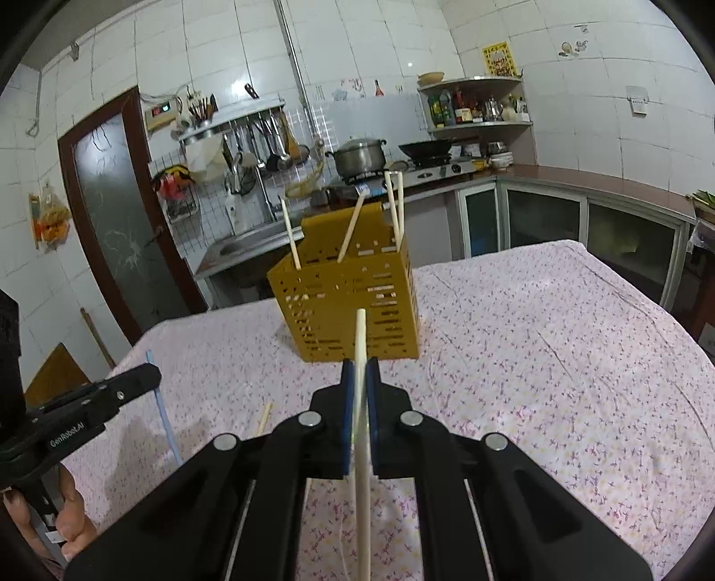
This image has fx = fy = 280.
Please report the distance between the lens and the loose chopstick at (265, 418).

27.3 cm

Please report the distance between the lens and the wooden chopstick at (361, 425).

10.6 cm

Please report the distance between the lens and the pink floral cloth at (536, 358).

24.7 cm

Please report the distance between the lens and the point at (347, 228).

32.3 cm

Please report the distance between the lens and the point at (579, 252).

39.1 cm

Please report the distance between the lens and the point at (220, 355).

40.4 cm

